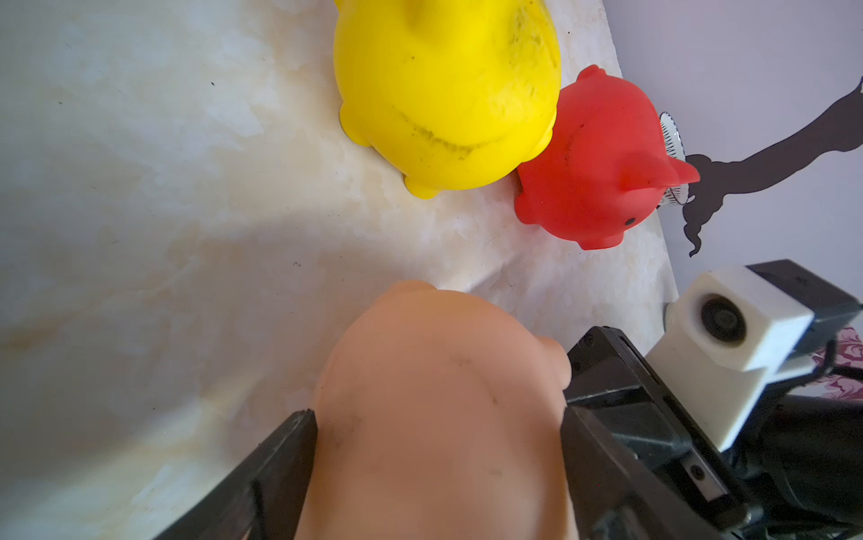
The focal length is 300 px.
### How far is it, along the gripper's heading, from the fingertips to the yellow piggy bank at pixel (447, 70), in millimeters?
69 millimeters

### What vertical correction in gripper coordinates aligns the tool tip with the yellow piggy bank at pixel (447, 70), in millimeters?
96 millimeters up

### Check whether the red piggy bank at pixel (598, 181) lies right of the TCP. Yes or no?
Yes

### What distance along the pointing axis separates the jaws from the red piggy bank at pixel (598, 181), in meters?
0.144 meters

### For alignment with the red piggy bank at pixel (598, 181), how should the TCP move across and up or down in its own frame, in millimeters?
112 millimeters right, then 40 millimeters up

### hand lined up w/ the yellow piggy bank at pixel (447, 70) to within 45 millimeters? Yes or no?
No

